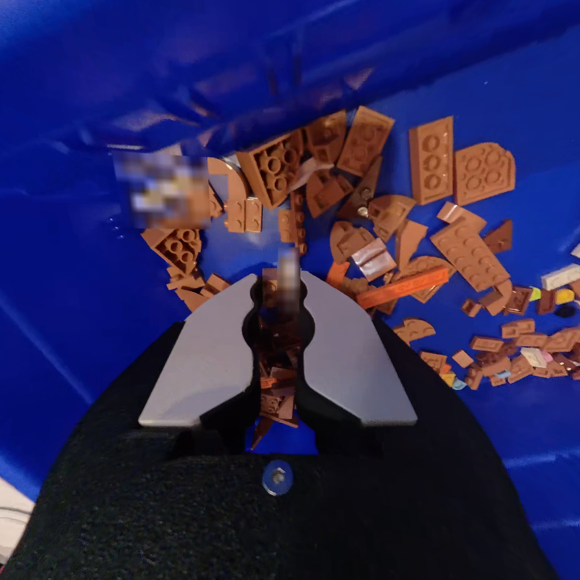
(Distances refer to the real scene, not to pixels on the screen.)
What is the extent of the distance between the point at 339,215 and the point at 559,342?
6.16 inches

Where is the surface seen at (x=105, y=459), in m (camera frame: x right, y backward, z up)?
(-0.039, -0.054, -0.036)

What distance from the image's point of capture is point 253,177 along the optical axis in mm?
118

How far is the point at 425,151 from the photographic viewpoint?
4.74 inches

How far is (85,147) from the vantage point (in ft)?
0.21

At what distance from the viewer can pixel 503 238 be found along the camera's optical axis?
0.14 metres

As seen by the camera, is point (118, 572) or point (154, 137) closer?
point (118, 572)

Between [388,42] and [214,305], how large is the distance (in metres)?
0.09

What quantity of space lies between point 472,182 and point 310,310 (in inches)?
3.86

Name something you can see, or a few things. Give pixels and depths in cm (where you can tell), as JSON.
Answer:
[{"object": "long orange plate", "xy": [402, 287], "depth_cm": 14.1}, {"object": "blue bin", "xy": [66, 287], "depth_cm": 9.1}, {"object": "small brown brick", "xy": [269, 287]}]

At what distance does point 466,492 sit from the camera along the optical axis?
5.1cm

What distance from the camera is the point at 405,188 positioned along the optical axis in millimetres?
130

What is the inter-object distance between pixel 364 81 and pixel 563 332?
180 millimetres

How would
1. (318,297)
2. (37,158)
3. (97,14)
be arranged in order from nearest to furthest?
(97,14)
(37,158)
(318,297)

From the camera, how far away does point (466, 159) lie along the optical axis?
122mm

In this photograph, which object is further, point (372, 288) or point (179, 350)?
point (372, 288)

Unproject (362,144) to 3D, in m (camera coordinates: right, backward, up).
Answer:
(0.031, -0.118, 0.063)

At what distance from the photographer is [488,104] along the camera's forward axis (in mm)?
116
